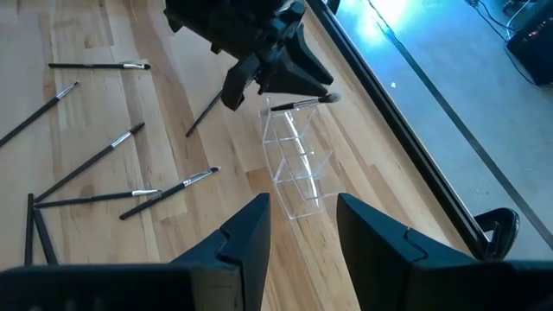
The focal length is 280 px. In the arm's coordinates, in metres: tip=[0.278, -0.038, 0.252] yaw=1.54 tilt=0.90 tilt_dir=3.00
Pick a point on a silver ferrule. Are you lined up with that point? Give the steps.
Silver ferrule: pixel (125, 136)
Spot straight below the gripper: (259, 283)
Gap right in the picture ≈ -0.197 m
Gap up in the picture ≈ 0.181 m
Picture right, in the arm's axes = (cos(yaw), sin(yaw)) = (cos(1.54), sin(1.54)) = (0.031, 1.000)
Picture up, in the arm's axes = (-sin(yaw), cos(yaw)) = (-1.000, 0.031)
Move = gap right × picture right + gap up × picture up = -0.197 × (0.031, 1.000) + 0.181 × (-1.000, 0.031) = (-0.187, -0.191) m
Target = tip + move = (0.278, -0.038) + (-0.187, -0.191) = (0.091, -0.229) m
Length of the move = √((-0.187)² + (-0.191)²) = 0.267 m
Lined up (within 0.02 m)? 0.267 ≥ 0.02, so no
